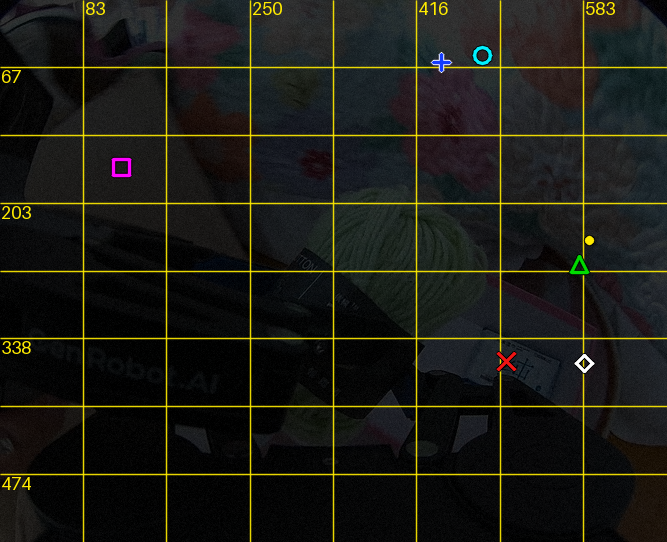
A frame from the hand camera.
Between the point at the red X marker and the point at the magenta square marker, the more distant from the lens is the point at the red X marker.
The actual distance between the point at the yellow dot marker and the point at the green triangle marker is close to 5.5 cm.
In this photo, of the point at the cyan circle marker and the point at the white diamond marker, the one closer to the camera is the point at the cyan circle marker.
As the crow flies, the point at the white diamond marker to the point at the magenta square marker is 52.9 cm.
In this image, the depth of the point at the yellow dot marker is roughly 20.4 cm.
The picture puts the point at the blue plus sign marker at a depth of 23.2 cm.
